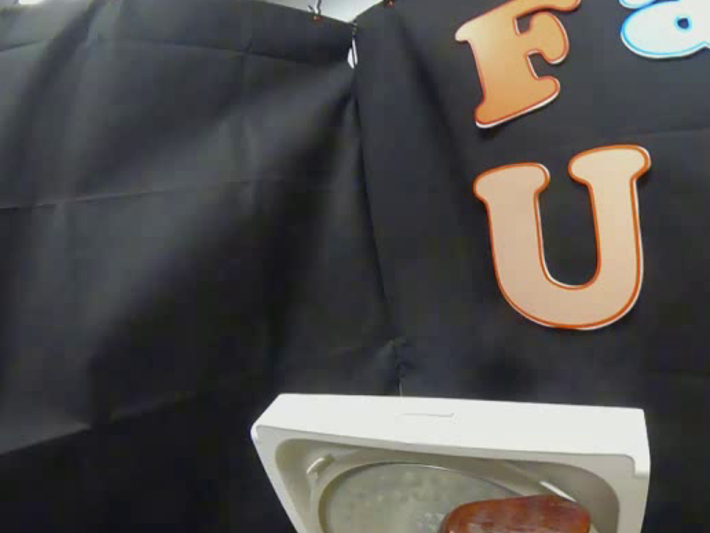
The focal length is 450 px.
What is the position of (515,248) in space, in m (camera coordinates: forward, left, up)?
(0.731, -0.275, 0.041)

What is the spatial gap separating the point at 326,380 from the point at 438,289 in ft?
1.02

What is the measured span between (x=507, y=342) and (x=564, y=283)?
179 millimetres

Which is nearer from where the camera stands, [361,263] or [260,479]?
[260,479]

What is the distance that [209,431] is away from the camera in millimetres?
691

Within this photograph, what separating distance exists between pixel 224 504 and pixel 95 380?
34.0 cm

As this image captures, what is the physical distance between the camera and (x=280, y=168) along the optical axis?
35.51 inches

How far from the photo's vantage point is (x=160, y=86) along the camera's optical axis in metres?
0.77

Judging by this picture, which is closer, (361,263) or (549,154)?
(549,154)

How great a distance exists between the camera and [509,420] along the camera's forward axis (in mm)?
193

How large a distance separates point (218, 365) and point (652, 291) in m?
0.71

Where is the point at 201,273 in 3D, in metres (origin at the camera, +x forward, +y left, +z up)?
(0.748, 0.272, -0.004)

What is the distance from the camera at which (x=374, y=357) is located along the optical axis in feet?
3.11

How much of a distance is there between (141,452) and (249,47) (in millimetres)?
969

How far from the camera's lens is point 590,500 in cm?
15.0

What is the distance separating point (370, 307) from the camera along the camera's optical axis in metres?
0.97

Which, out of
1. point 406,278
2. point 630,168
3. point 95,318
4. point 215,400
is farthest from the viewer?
point 406,278

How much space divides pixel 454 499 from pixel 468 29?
94.3 cm

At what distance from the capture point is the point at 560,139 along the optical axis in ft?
2.09

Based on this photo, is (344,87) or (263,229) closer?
(263,229)

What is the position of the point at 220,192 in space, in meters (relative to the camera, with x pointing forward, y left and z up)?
(0.807, 0.259, 0.166)

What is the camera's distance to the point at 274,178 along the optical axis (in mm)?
888

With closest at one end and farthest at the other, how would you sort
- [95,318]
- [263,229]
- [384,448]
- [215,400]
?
[384,448], [95,318], [215,400], [263,229]
